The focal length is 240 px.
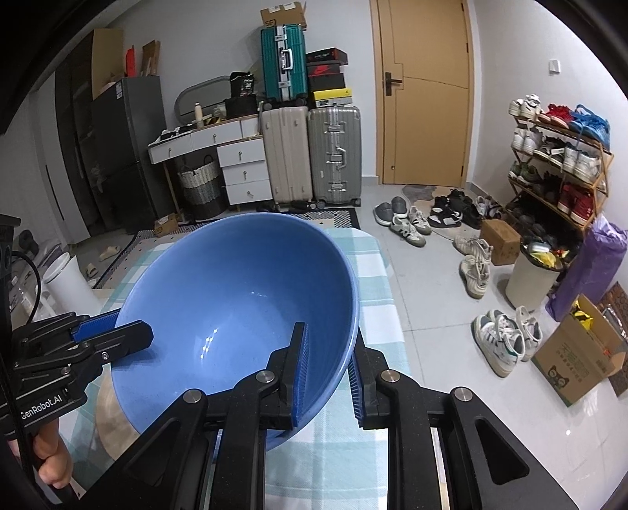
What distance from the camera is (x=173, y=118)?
5.680 feet

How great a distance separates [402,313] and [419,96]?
205.6 cm

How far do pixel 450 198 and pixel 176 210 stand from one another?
8.446 feet

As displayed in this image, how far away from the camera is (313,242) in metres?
0.163

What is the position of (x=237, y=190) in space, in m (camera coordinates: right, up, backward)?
(-0.737, 0.669, -1.834)

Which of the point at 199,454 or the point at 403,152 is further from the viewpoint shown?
the point at 403,152

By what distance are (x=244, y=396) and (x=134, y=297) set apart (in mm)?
166

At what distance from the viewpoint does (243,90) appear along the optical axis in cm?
134.3

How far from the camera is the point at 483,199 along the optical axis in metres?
1.689

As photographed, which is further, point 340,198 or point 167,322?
point 340,198

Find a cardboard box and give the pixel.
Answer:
[577,361]

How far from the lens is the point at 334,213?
1835 mm

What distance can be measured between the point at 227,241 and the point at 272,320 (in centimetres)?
8.0

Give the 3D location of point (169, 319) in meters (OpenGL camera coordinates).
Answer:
(-0.141, -0.045, -0.179)

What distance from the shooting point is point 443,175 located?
2.268 m

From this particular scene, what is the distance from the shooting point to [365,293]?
473mm

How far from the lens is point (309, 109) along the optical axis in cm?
154.6

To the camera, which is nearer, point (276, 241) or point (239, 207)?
point (276, 241)

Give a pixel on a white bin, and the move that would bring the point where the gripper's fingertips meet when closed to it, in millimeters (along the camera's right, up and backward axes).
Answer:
[530,278], offset (970, -5, -700)
